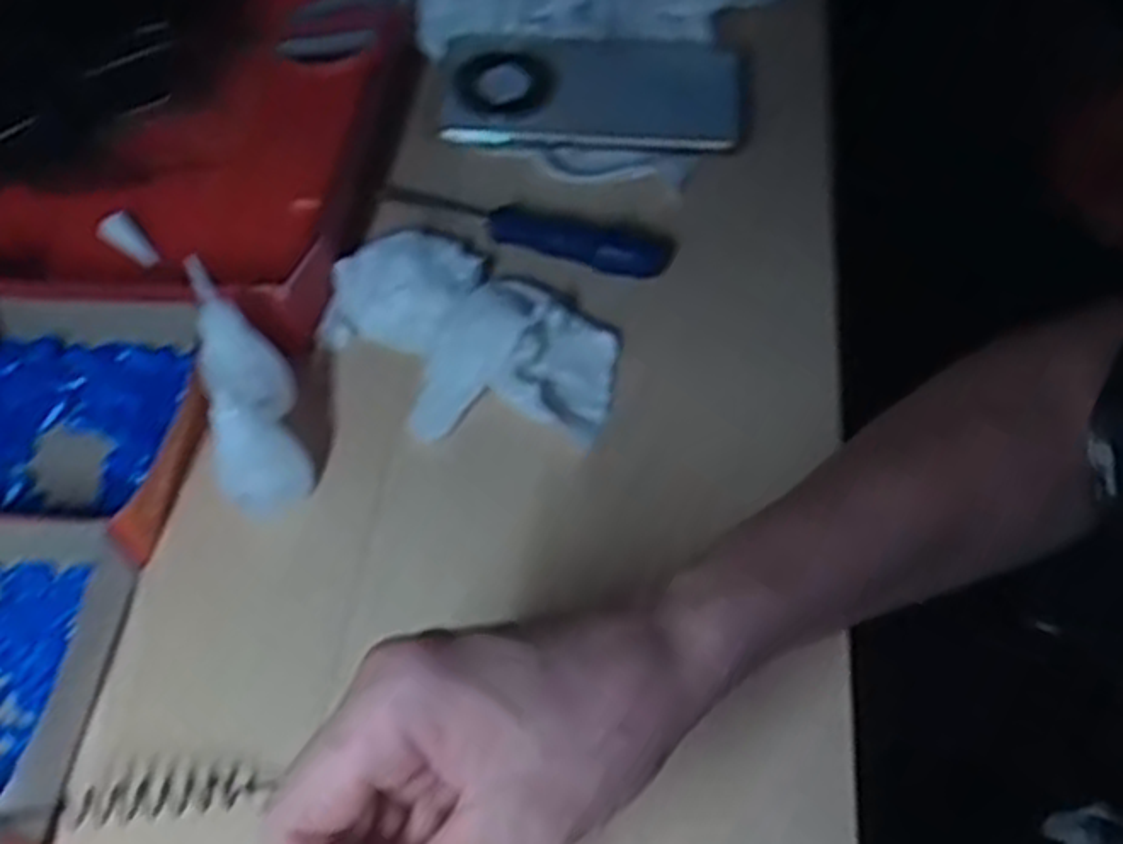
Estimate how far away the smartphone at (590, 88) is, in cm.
59.2
